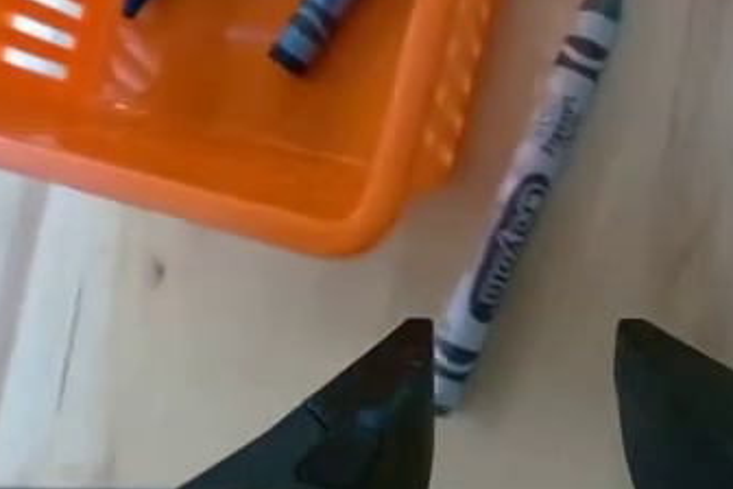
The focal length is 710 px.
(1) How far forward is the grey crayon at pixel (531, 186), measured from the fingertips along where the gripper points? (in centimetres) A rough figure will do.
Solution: 3 cm
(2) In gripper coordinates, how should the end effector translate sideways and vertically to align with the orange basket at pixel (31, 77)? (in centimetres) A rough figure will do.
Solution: 10 cm left / 4 cm up
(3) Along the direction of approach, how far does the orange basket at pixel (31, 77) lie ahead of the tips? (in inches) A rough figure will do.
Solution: 2 in
